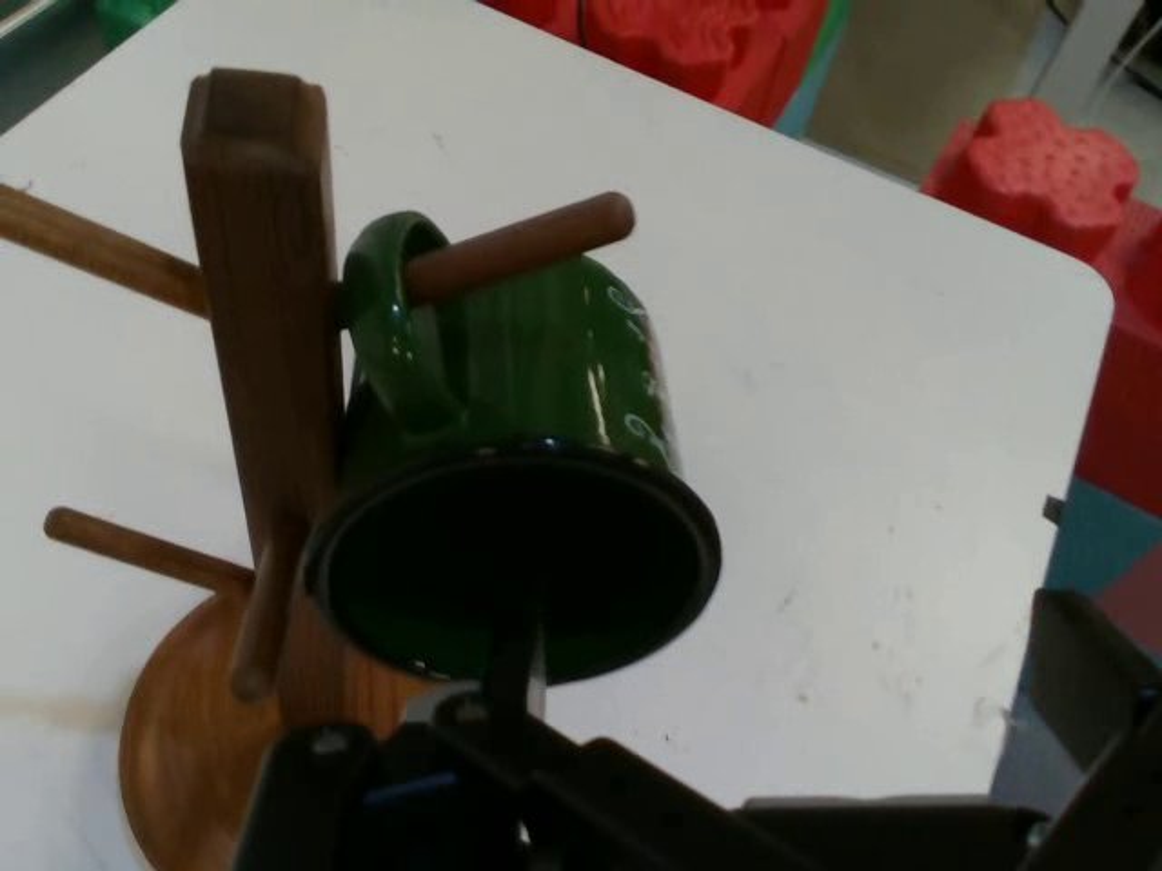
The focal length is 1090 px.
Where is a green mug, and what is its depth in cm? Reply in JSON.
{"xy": [527, 525], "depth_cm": 27.8}
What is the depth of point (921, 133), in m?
1.59
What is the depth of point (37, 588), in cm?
46.9
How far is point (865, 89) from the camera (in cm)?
163.2
